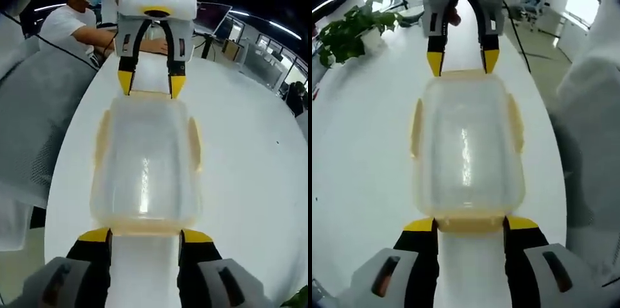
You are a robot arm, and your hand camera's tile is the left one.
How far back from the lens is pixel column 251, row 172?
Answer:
23 centimeters.
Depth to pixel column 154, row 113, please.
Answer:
23 centimeters.
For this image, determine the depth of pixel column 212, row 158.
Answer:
23 centimeters.
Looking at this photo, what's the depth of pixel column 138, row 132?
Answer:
21 centimeters.
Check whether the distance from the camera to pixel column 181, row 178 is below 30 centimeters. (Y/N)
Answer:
Y.
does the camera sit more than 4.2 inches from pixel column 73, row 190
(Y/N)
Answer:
Y.
